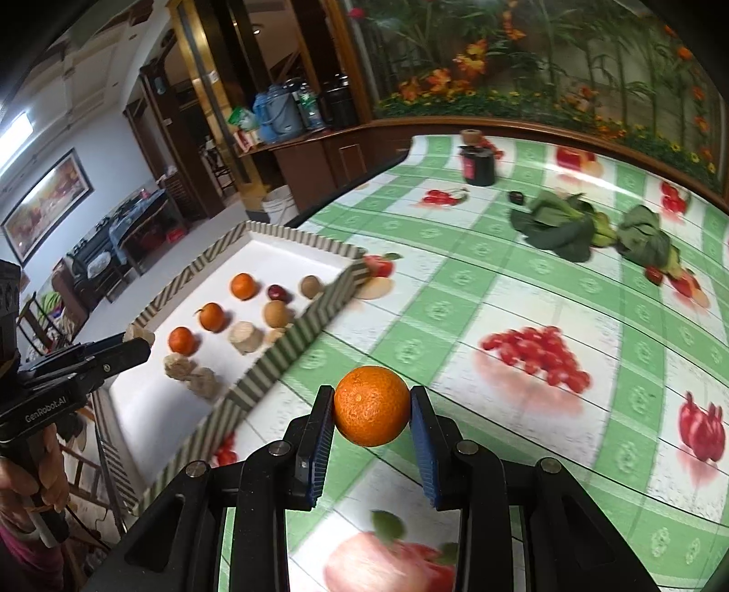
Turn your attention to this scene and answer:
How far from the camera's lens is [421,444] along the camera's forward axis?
0.289 feet

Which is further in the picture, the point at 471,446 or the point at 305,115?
the point at 305,115

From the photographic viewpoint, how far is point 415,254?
30.1 cm

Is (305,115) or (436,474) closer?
(436,474)

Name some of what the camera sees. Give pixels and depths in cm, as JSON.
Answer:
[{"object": "dark jar", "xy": [477, 165], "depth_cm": 36.6}, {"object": "orange", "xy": [372, 405], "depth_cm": 10.2}, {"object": "green checked tablecloth", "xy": [501, 292], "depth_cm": 23.8}, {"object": "tray", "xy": [292, 351], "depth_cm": 23.5}]

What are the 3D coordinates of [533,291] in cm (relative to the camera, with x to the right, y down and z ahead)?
(15.7, -3.1, 22.9)

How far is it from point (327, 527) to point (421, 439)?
0.11 m

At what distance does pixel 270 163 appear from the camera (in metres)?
1.75

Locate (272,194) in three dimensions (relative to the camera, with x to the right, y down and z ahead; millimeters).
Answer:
(-694, -961, 1838)

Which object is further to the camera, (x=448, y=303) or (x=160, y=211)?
(x=160, y=211)

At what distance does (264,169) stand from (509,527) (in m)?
2.24

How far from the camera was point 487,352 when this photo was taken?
0.20 metres

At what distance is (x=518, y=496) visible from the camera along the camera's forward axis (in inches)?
2.42

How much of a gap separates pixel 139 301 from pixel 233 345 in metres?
3.00

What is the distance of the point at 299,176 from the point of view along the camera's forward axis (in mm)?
1468

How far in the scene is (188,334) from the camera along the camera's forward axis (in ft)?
0.87

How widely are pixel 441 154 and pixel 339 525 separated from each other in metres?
0.62

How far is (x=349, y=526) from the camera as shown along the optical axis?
0.14 metres
